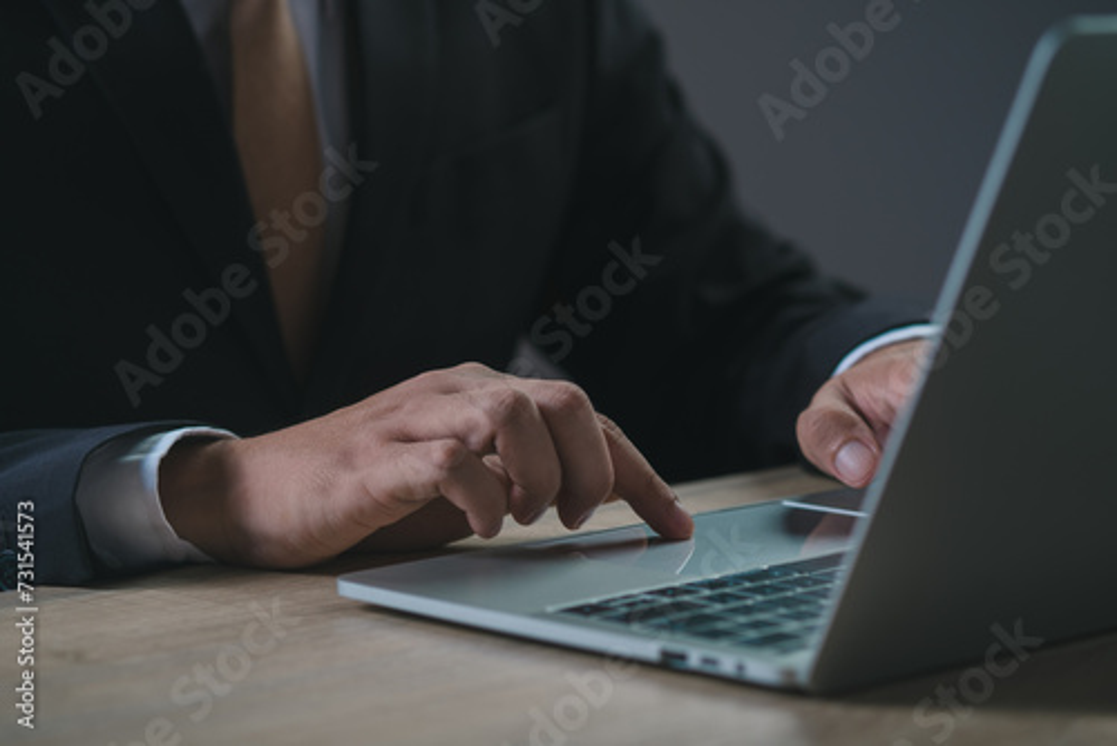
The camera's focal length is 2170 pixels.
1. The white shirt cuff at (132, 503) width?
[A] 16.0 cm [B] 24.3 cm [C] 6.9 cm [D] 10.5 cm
C
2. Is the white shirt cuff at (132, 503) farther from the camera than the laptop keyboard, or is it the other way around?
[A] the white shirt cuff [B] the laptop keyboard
A
